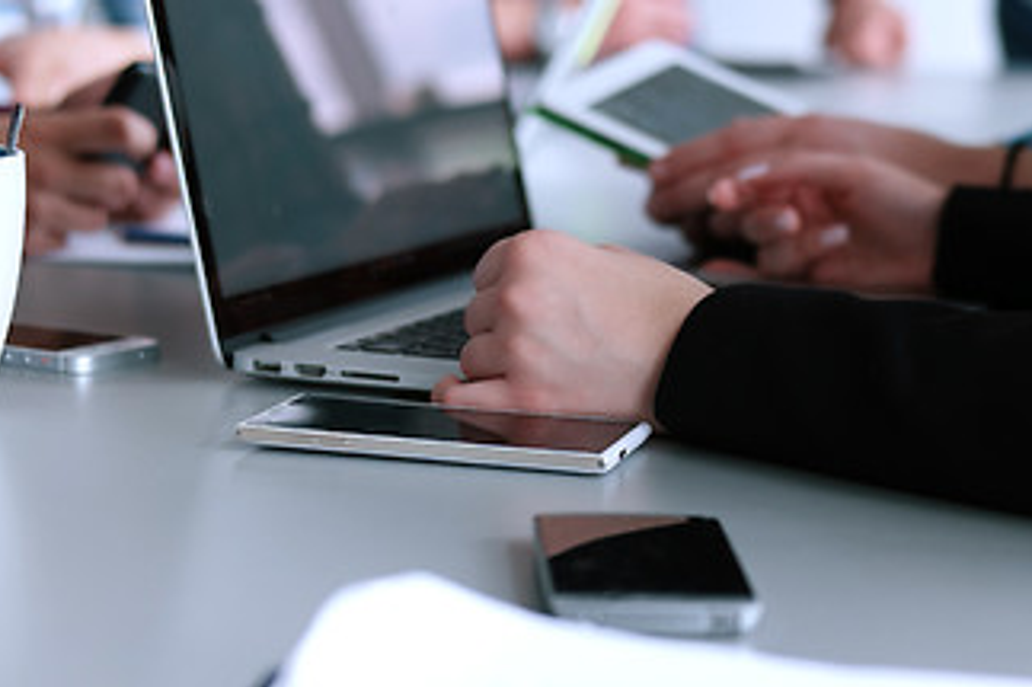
Is it the black smartphone at <643, 573> or the white smartphone at <445, 432> that's farther from the camera?
The white smartphone, I'd say.
Which of the spot at <806, 401> or the tablet screen at <678, 107> is the shorter distance from the camera?
It looks like the spot at <806, 401> is nearer.
Where along the depth axis is the spot at <468, 46>, counting from the camera?
117.8 cm from the camera.
Tell me the distance from the camera to the spot at <33, 583>.
Approximately 74.7 cm.
Give me the range from the camera to the spot at <988, 595>.
Close to 76.0 cm.
Determine the distance from the spot at <806, 401> to the black smartphone at <643, 573>.
About 13.2 cm, straight-line.
